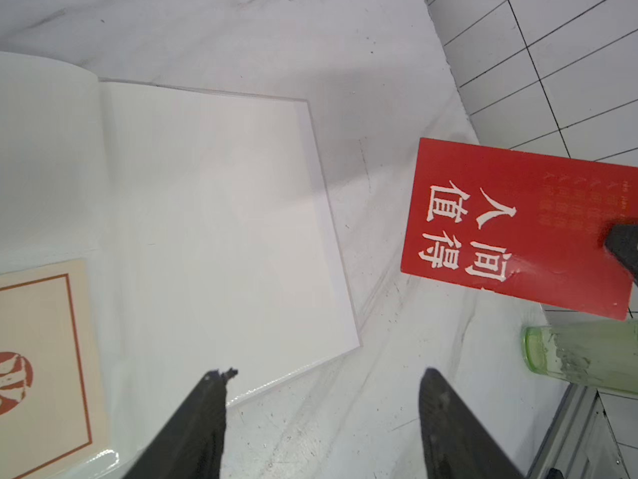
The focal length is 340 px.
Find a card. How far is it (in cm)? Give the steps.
Position in the image: (511, 221)
Edge pixels: (513, 295), (534, 154)
Apparent size = √((534 - 513)² + (295 - 154)²) = 143 px
Actual size ≈ 8.8 cm
Distance = focal length · actual size / apparent size = 340 · 8.8 / 143 = 20.9 cm
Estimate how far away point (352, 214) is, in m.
0.365
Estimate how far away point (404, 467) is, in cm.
32.6
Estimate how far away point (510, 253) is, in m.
0.220
